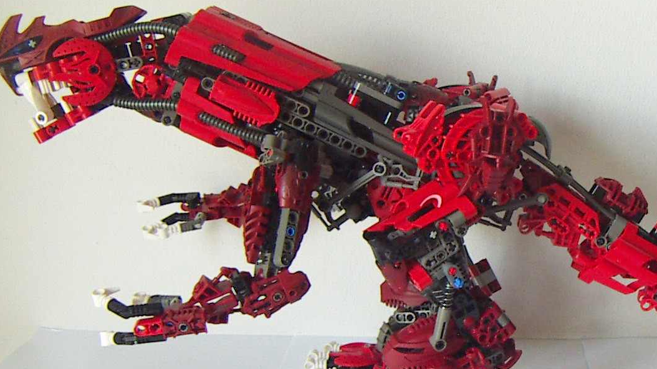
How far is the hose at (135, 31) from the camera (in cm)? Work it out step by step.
Edge pixels: (95, 36), (180, 28)
Actual span ≈ 5.2 cm
Span in pixels = √((180 − 95)² + (36 − 28)²) = 85 px
Focal length ≈ 1060 px
Depth = focal length × actual span / span in pixels = 1060 × 5.2 / 85 = 64.8 cm
